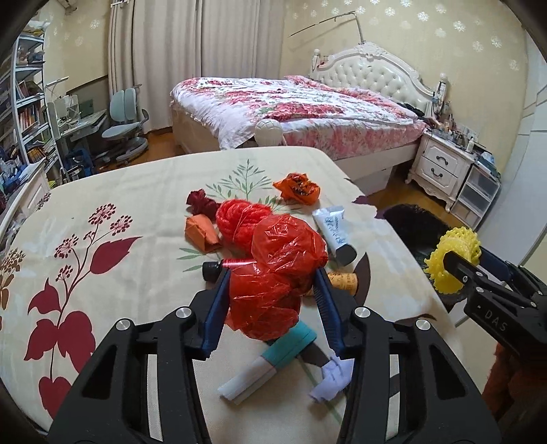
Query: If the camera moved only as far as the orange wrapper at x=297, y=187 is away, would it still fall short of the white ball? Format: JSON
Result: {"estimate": "yes"}
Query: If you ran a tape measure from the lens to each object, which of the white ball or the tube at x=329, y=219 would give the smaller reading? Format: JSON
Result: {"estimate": "the tube"}
